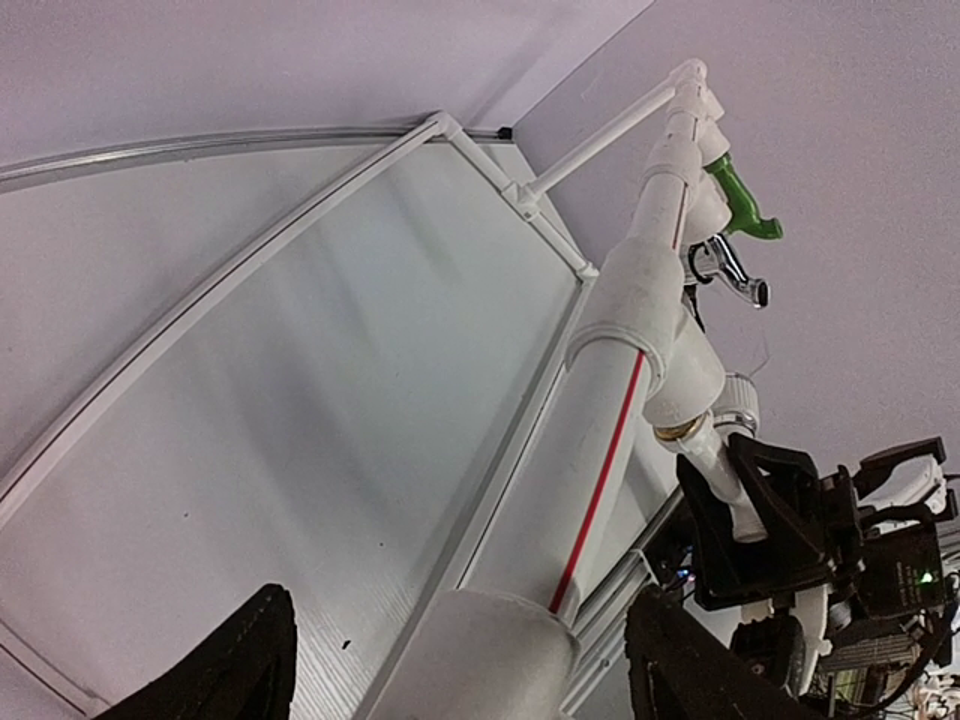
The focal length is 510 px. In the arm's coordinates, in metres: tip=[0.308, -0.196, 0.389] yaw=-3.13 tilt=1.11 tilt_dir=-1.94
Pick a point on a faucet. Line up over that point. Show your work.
Faucet: pixel (711, 258)
Where the gripper would land: (468, 610)
Error right in the picture ≈ 0.199 m
Error up in the picture ≈ 0.204 m
Picture right, in the arm's axes = (cos(yaw), sin(yaw)) = (cos(-3.13), sin(-3.13)) = (-1.000, -0.012)
Picture up, in the arm's axes = (-sin(yaw), cos(yaw)) = (0.012, -1.000)
Move = error right × picture right + error up × picture up = 0.199 × (-1.000, -0.012) + 0.204 × (0.012, -1.000) = (-0.197, -0.206) m
Target = tip + move = (0.308, -0.196) + (-0.197, -0.206) = (0.111, -0.402) m
Distance to move = √((-0.197)² + (-0.206)²) = 0.285 m
Already lined up (within 0.02 m)? 0.285 ≥ 0.02, so no
